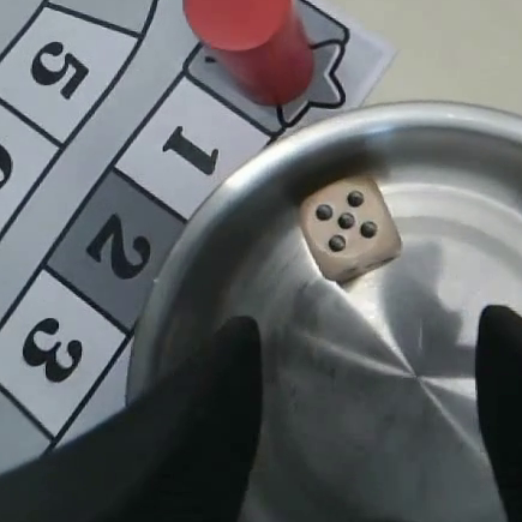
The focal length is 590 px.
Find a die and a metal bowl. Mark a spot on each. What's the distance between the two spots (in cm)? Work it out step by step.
Die: at (347, 222), depth ≈ 19.9 cm
Metal bowl: at (511, 216), depth ≈ 22.1 cm
Gap in the image plane ≈ 6.2 cm
Depth gap = 22.1 - 19.9 = 2.2 cm
Straight-line distance = sqrt(gap in the image plane^2 + depth gap^2) = sqrt(6.2^2 + 2.2^2) = 6.6 cm
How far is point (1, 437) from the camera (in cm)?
22.3
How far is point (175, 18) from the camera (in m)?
0.243
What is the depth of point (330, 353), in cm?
22.1
